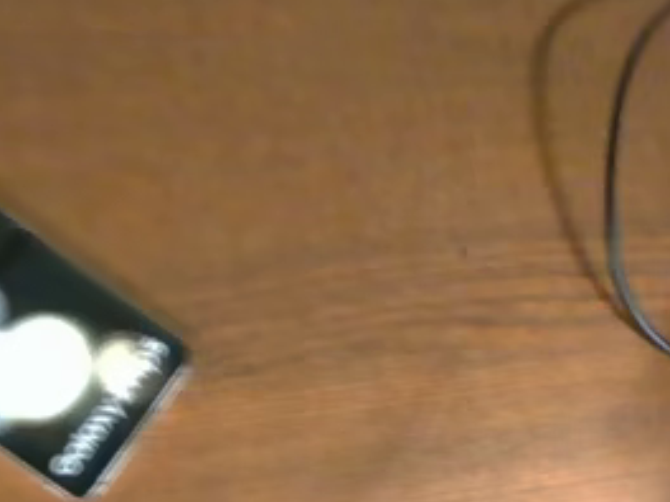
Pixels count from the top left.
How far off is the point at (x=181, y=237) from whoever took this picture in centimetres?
32.9 centimetres

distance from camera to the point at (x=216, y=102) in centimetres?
34.7 centimetres

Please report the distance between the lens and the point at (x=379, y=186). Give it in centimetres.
35.8 centimetres

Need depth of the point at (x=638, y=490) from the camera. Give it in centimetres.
35.8 centimetres

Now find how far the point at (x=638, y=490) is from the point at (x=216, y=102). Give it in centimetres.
24.7 centimetres

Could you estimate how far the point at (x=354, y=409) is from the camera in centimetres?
33.1 centimetres

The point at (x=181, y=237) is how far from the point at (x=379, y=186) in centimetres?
8.8 centimetres

